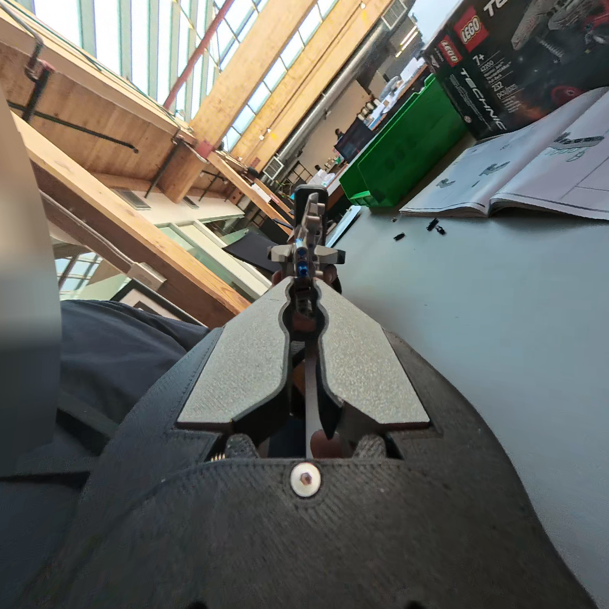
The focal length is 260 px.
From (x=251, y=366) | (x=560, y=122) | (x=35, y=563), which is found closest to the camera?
(x=251, y=366)

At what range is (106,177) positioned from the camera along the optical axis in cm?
398.0

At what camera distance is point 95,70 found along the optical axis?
2727 mm

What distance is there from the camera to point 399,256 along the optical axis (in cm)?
31.9

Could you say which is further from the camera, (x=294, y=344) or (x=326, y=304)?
(x=294, y=344)

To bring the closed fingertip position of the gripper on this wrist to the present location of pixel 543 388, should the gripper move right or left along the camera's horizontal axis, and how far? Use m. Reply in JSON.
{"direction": "right", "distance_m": 0.106}

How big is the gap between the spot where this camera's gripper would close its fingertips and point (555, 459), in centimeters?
13.2

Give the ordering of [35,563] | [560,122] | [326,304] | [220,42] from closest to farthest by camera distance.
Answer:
[326,304], [35,563], [560,122], [220,42]

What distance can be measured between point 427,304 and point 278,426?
0.181m

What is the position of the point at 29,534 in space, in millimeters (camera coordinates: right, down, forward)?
(-174, 146, 162)

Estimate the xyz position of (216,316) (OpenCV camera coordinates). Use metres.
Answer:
(-0.370, 0.049, 1.071)

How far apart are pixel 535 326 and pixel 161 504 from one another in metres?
0.173

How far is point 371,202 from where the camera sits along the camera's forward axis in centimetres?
50.2

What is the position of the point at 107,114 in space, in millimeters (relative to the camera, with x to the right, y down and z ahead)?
(-2548, -2458, 3298)

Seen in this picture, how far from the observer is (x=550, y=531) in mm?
85

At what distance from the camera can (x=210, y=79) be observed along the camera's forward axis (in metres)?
4.994

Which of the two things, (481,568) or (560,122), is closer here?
(481,568)

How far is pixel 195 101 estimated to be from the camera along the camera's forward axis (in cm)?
499.1

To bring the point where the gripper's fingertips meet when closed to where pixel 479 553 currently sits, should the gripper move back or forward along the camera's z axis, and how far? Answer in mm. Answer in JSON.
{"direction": "back", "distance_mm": 112}

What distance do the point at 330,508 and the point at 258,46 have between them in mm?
6204

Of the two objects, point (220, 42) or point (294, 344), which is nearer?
point (294, 344)

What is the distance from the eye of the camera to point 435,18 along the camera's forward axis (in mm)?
3321

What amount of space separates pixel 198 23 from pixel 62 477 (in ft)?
21.866

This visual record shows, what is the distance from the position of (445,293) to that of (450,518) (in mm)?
189

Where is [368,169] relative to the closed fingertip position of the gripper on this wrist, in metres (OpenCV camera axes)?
(0.111, -0.221, 0.290)

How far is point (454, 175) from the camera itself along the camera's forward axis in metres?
0.345

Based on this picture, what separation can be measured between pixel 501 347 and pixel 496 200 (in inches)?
5.17
